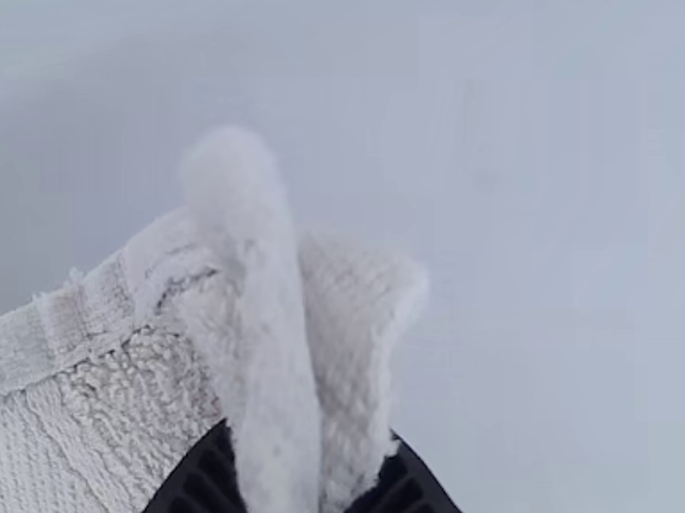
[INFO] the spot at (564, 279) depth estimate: 16.2 cm.
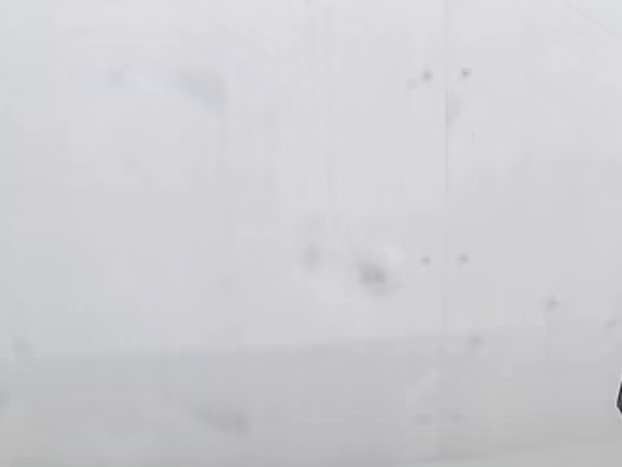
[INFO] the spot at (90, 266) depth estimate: 77.5 cm.
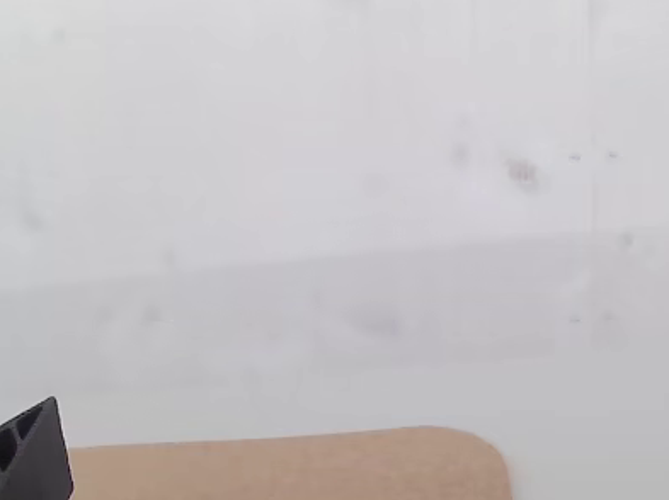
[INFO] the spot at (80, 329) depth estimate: 83.8 cm.
